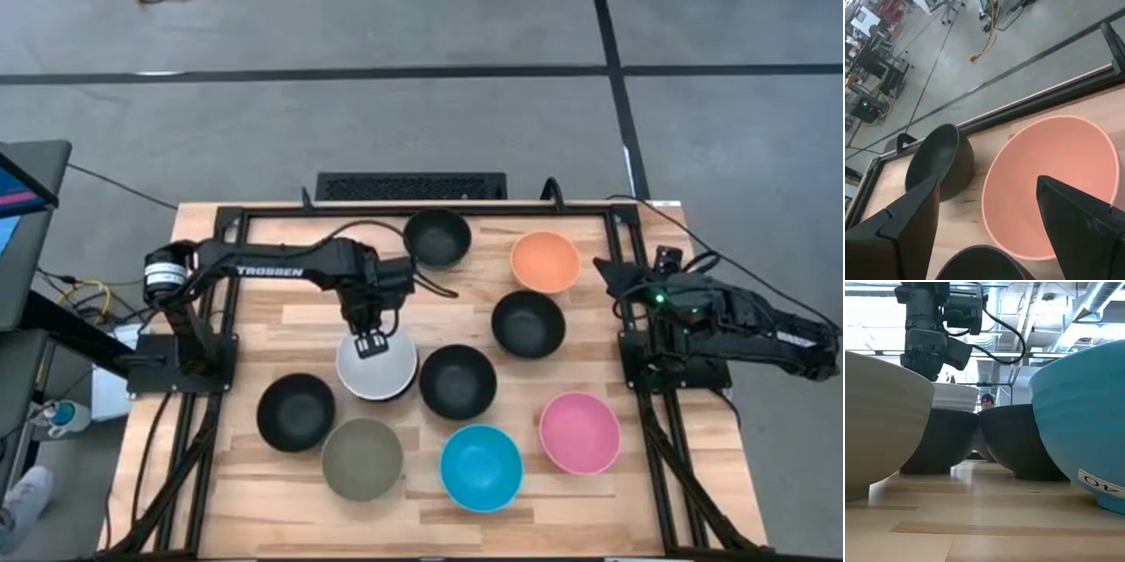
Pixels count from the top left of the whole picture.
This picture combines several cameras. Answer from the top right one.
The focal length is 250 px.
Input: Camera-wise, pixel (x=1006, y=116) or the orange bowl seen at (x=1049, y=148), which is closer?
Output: The orange bowl seen at (x=1049, y=148).
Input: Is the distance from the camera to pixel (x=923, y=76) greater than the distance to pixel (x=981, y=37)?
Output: yep
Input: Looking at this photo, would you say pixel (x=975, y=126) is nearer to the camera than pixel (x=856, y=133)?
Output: yep
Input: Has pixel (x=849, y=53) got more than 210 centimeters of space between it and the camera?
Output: yep
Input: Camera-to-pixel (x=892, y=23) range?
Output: I'd say 370 centimeters.
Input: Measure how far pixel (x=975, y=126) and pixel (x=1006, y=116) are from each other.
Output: Looks like 8 centimeters.
